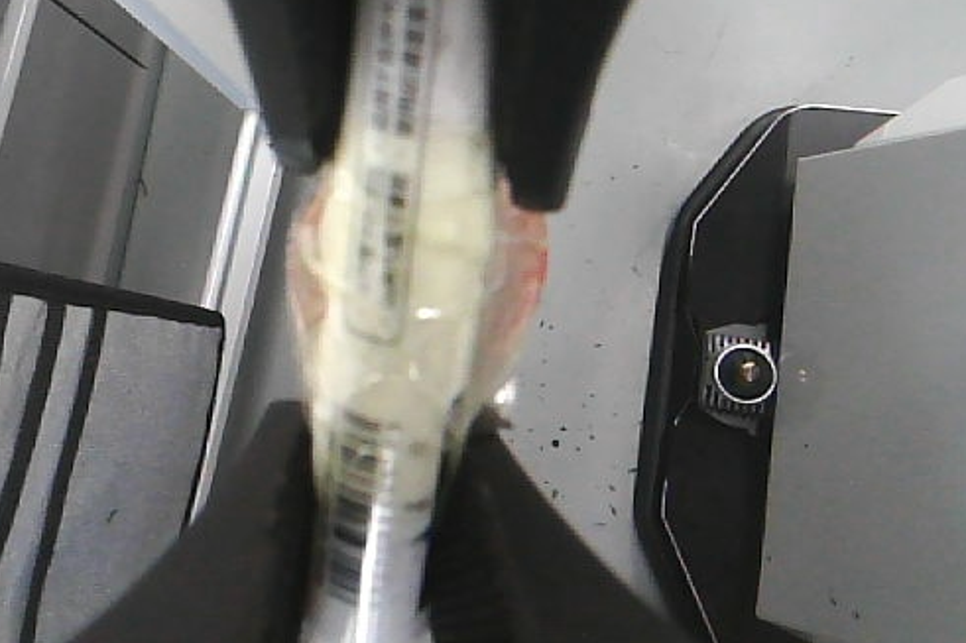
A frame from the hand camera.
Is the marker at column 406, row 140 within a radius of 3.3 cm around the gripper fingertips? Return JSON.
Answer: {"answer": false}
